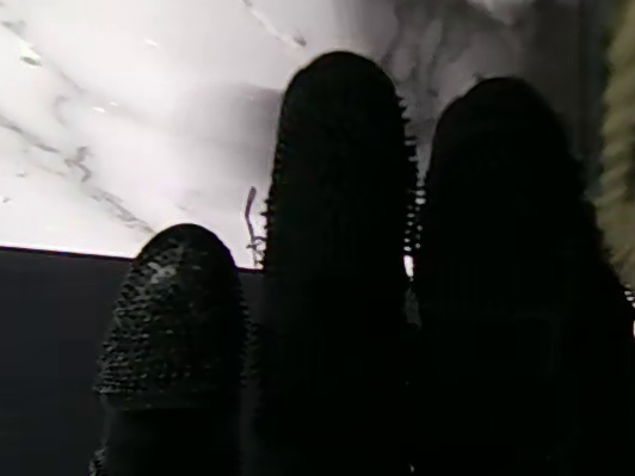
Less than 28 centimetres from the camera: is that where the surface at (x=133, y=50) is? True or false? True.
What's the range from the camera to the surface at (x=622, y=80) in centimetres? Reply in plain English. I'd estimate 8.8 centimetres.
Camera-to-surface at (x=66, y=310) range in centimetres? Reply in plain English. Roughly 18.0 centimetres.
